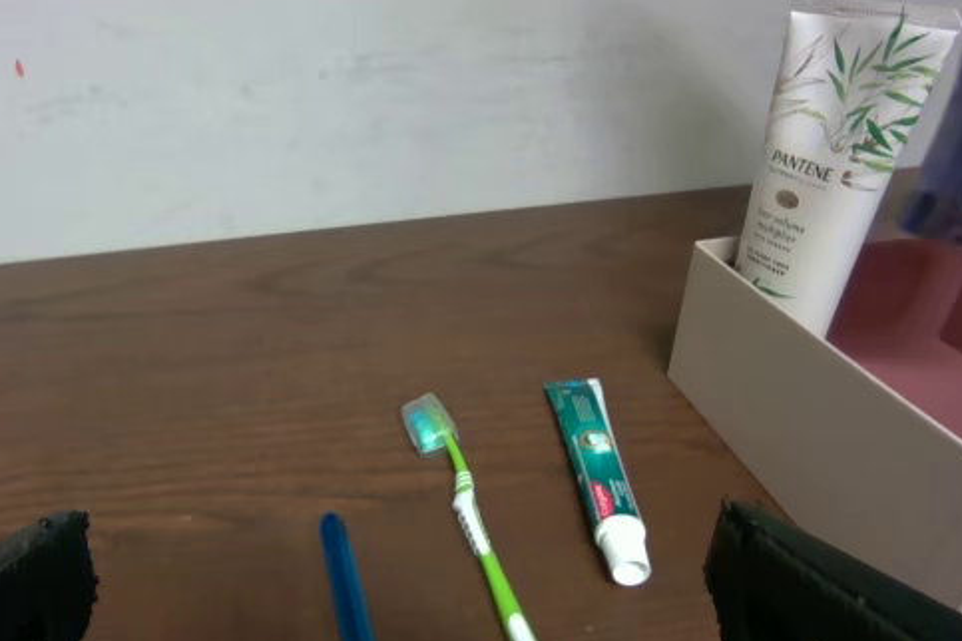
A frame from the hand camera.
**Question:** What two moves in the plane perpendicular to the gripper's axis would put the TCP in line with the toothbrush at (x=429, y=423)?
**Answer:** Right by 2.3 cm, down by 14.3 cm

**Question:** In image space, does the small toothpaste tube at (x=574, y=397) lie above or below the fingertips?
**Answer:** Above

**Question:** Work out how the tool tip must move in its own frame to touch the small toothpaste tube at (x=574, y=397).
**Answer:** Right by 10.6 cm, down by 13.3 cm, forward by 23.8 cm

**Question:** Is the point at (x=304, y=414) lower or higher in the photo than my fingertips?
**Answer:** Higher

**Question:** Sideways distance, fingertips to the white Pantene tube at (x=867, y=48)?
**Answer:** Right by 19.4 cm

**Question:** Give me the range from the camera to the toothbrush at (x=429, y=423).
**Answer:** Approximately 36.3 cm

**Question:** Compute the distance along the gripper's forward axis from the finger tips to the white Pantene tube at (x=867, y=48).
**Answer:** Approximately 20.9 cm

